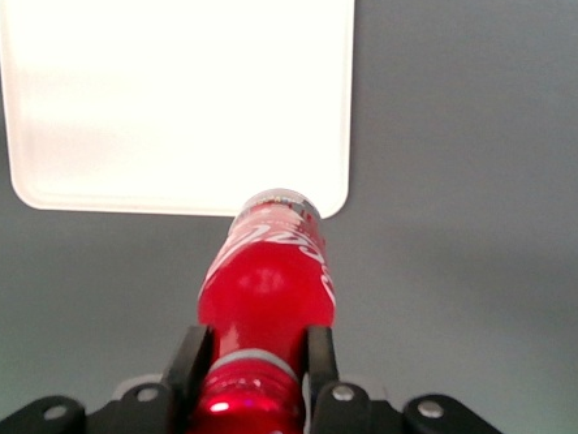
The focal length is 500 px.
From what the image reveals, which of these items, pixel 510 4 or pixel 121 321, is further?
pixel 121 321

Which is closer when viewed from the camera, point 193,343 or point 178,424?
point 178,424

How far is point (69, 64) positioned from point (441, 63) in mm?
393

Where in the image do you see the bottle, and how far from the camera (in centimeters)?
(267, 284), 17.3 centimeters

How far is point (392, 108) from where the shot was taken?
0.517 meters

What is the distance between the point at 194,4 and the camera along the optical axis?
500 millimetres

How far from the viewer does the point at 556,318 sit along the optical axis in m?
0.567

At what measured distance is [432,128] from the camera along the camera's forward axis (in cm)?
52.0

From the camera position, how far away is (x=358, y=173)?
539 millimetres

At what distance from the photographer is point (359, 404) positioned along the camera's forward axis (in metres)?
0.106

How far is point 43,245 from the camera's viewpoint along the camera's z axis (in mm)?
587

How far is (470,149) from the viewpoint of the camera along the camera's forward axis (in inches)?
20.58

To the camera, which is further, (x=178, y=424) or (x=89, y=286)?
(x=89, y=286)

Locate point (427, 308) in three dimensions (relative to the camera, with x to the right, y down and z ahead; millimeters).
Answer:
(156, 102, 575)

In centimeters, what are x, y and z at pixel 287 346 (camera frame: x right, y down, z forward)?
(-0.1, 3.8, 15.1)

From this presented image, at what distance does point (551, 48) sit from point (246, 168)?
0.333 metres

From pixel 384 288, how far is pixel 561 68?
29.4 centimetres

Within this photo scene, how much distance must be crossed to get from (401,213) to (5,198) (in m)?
0.451
